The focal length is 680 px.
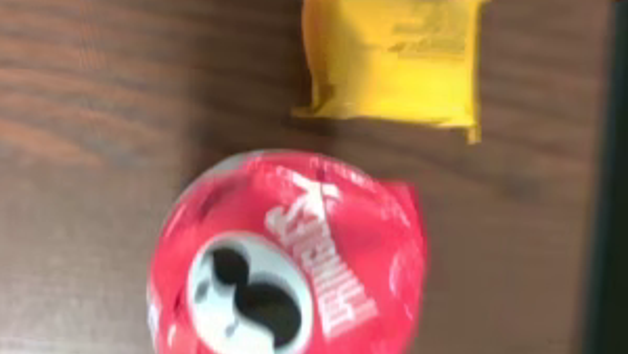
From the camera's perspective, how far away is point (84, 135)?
0.26 metres

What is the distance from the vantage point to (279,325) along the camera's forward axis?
17.0 cm

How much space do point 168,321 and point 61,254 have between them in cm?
11.2

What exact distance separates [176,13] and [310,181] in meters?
0.13

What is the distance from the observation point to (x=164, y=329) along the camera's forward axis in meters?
0.16

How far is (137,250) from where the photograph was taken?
26.2cm

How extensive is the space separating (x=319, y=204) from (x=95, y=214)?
0.403 ft

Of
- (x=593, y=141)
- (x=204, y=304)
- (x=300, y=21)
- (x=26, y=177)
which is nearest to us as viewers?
(x=204, y=304)

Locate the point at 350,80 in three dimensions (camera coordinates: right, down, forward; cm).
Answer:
(1.3, -3.6, 26.0)

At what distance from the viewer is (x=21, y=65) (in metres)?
0.26

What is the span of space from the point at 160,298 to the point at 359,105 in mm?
126

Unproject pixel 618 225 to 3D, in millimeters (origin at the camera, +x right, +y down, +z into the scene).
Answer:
(119, 19, 288)

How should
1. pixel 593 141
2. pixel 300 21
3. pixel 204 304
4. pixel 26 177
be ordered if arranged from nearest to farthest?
pixel 204 304, pixel 26 177, pixel 300 21, pixel 593 141

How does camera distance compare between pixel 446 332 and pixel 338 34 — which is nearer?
pixel 338 34

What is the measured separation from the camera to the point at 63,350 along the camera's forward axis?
0.836ft

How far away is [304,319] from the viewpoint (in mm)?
171

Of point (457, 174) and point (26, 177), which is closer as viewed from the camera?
point (26, 177)

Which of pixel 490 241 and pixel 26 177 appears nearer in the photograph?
pixel 26 177

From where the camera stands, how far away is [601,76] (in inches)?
12.02

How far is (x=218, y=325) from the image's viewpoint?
0.17 m

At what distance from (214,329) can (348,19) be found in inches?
5.45

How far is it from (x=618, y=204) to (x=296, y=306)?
0.570 ft

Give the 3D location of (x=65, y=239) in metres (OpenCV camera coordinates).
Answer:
(-0.098, 0.025, 0.257)
